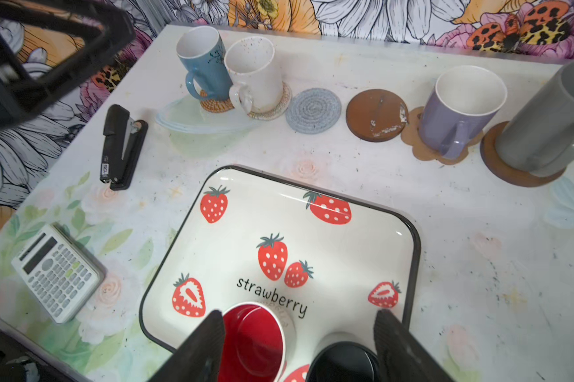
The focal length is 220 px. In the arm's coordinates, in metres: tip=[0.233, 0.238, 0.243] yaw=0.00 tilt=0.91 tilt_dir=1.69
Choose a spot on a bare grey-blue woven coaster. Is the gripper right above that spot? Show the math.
Bare grey-blue woven coaster: pixel (313, 110)
Going straight down, the gripper lands at: (323, 310)
Offset right in the image ≈ -0.003 m
Offset up in the image ≈ 0.332 m
Image right, in the arm's axes = (cos(yaw), sin(yaw)) = (cos(0.00), sin(0.00)) = (1.000, 0.000)
Image up, in the arm's axes = (-sin(yaw), cos(yaw)) = (0.000, 1.000)
Move = offset right × image right + offset up × image up = -0.003 × (1.000, 0.000) + 0.332 × (0.000, 1.000) = (-0.003, 0.332) m
Target = tip + move = (0.233, 0.238) + (-0.003, 0.332) = (0.230, 0.570) m
Length of the move = √((-0.003)² + 0.332²) = 0.332 m
Lined up (within 0.02 m)? 0.332 ≥ 0.02, so no
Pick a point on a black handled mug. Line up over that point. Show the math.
Black handled mug: pixel (342, 361)
Going straight down, the gripper lands at: (323, 310)
Offset right in the image ≈ 0.020 m
Offset up in the image ≈ -0.053 m
Image right, in the arm's axes = (cos(yaw), sin(yaw)) = (cos(0.00), sin(0.00)) = (1.000, 0.000)
Image up, in the arm's axes = (-sin(yaw), cos(yaw)) = (0.000, 1.000)
Move = offset right × image right + offset up × image up = 0.020 × (1.000, 0.000) + (-0.053) × (0.000, 1.000) = (0.020, -0.053) m
Target = tip + move = (0.233, 0.238) + (0.020, -0.053) = (0.253, 0.185) m
Length of the move = √(0.020² + (-0.053)²) = 0.057 m
Lined up before the move (within 0.02 m)? 0.057 ≥ 0.02, so no
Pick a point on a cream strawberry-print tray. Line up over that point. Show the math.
Cream strawberry-print tray: pixel (348, 246)
Going straight down, the gripper lands at: (323, 310)
Offset right in the image ≈ 0.042 m
Offset up in the image ≈ 0.080 m
Image right, in the arm's axes = (cos(yaw), sin(yaw)) = (cos(0.00), sin(0.00)) = (1.000, 0.000)
Image up, in the arm's axes = (-sin(yaw), cos(yaw)) = (0.000, 1.000)
Move = offset right × image right + offset up × image up = 0.042 × (1.000, 0.000) + 0.080 × (0.000, 1.000) = (0.042, 0.080) m
Target = tip + move = (0.233, 0.238) + (0.042, 0.080) = (0.275, 0.318) m
Length of the move = √(0.042² + 0.080²) = 0.090 m
Lined up before the move (within 0.02 m)? 0.090 ≥ 0.02, so no
